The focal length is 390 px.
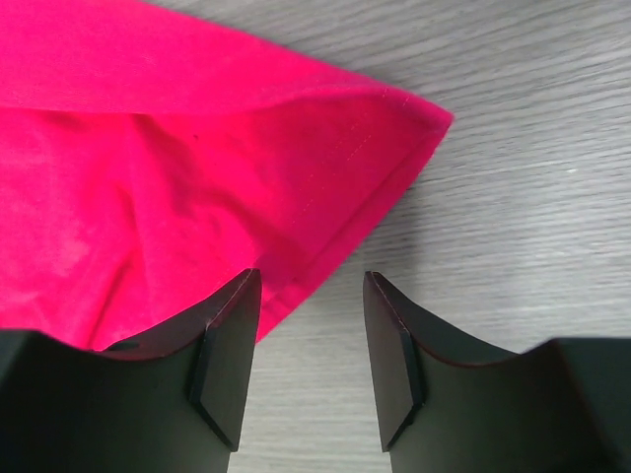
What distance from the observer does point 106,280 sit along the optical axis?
0.178 meters

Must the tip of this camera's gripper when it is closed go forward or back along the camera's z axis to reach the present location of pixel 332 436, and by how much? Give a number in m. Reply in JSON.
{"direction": "forward", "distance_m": 0.031}

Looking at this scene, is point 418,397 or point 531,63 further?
point 531,63

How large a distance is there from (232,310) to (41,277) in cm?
14.3

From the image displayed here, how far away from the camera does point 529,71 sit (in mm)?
126

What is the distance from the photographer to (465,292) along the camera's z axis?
14.9cm

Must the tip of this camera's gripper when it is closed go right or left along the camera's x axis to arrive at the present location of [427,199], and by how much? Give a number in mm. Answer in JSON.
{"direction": "right", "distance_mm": 44}

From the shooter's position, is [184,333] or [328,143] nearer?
[184,333]

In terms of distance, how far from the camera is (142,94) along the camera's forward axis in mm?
150

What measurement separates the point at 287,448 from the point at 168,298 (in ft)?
0.311

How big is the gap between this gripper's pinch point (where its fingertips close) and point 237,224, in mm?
38

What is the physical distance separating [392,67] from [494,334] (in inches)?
4.25

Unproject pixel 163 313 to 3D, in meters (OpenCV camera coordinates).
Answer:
(-0.069, 0.035, 0.172)

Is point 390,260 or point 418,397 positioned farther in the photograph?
point 390,260

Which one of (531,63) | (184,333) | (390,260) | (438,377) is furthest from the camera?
(390,260)

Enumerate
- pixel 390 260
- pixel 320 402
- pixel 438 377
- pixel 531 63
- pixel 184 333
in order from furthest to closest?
pixel 320 402 > pixel 390 260 > pixel 531 63 > pixel 184 333 > pixel 438 377

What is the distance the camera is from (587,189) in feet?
0.428

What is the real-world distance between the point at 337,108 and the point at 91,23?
10.4 cm

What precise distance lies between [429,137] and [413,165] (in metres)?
0.011

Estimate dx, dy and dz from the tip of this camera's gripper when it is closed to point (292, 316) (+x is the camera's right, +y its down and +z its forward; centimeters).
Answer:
(-0.8, 1.8, 2.1)

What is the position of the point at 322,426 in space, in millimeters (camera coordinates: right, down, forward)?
(3, 89, 180)

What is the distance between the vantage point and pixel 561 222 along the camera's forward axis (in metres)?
0.135

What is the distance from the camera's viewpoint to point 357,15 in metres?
0.135

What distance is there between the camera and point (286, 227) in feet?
0.501

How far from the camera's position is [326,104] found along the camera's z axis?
0.138m

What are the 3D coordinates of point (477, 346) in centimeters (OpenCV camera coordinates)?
(3.2, 2.2, 7.7)

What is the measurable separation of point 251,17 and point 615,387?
0.508ft
